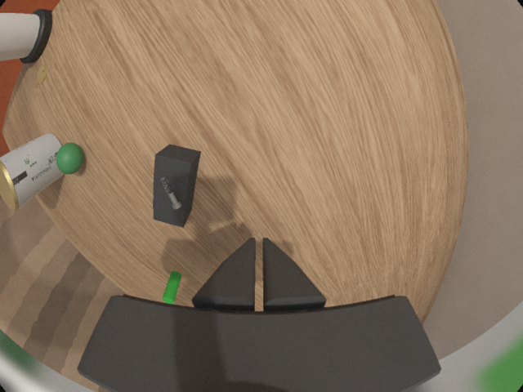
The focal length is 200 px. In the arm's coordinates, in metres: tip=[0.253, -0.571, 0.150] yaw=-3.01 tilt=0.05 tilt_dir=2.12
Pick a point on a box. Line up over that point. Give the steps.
Box: at (178, 180)
Going straight down, the gripper lands at: (257, 175)
Offset right in the picture ≈ -0.076 m
Offset up in the picture ≈ 0.015 m (measured in the arm's xy plane; from this camera angle, the point appears below the landing spot)
Picture right, in the arm's axes = (cos(yaw), sin(yaw)) = (cos(-3.01), sin(-3.01)) = (-0.991, -0.131)
Picture up, in the arm's axes = (-sin(yaw), cos(yaw)) = (0.131, -0.991)
Move = offset right × picture right + offset up × picture up = -0.076 × (-0.991, -0.131) + 0.015 × (0.131, -0.991) = (0.077, -0.005) m
Goal = tip + move = (0.253, -0.571) + (0.077, -0.005) = (0.330, -0.576) m
Length of the move = √(0.077² + (-0.005)²) = 0.077 m
Lined up already (within 0.02 m)? 0.077 ≥ 0.02, so no
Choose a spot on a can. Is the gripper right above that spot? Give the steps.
Can: at (42, 171)
Going straight down, the gripper lands at: (257, 175)
Offset right in the picture ≈ -0.284 m
Offset up in the picture ≈ 0.046 m
Picture right, in the arm's axes = (cos(yaw), sin(yaw)) = (cos(-3.01), sin(-3.01)) = (-0.991, -0.131)
Picture up, in the arm's axes = (-sin(yaw), cos(yaw)) = (0.131, -0.991)
Move = offset right × picture right + offset up × picture up = -0.284 × (-0.991, -0.131) + 0.046 × (0.131, -0.991) = (0.287, -0.008) m
Goal = tip + move = (0.253, -0.571) + (0.287, -0.008) = (0.540, -0.579) m
Length of the move = √(0.287² + (-0.008)²) = 0.287 m
Lined up (within 0.02 m)? 0.287 ≥ 0.02, so no
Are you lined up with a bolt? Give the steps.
Bolt: at (171, 193)
Going straight down, the gripper lands at: (257, 175)
Offset right in the picture ≈ -0.084 m
Offset up in the picture ≈ 0.004 m
Picture right, in the arm's axes = (cos(yaw), sin(yaw)) = (cos(-3.01), sin(-3.01)) = (-0.991, -0.131)
Picture up, in the arm's axes = (-sin(yaw), cos(yaw)) = (0.131, -0.991)
Move = offset right × picture right + offset up × picture up = -0.084 × (-0.991, -0.131) + 0.004 × (0.131, -0.991) = (0.084, 0.007) m
Goal = tip + move = (0.253, -0.571) + (0.084, 0.007) = (0.337, -0.564) m
Length of the move = √(0.084² + 0.007²) = 0.084 m
Lined up (within 0.02 m)? 0.084 ≥ 0.02, so no
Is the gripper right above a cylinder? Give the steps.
Cylinder: at (172, 287)
Going straight down, the gripper lands at: (257, 175)
Offset right in the picture ≈ -0.139 m
Offset up in the picture ≈ -0.174 m
Picture right, in the arm's axes = (cos(yaw), sin(yaw)) = (cos(-3.01), sin(-3.01)) = (-0.991, -0.131)
Picture up, in the arm's axes = (-sin(yaw), cos(yaw)) = (0.131, -0.991)
Move = offset right × picture right + offset up × picture up = -0.139 × (-0.991, -0.131) + (-0.174) × (0.131, -0.991) = (0.115, 0.191) m
Goal = tip + move = (0.253, -0.571) + (0.115, 0.191) = (0.368, -0.380) m
Length of the move = √(0.115² + 0.191²) = 0.223 m
Lined up (within 0.02 m)? 0.223 ≥ 0.02, so no
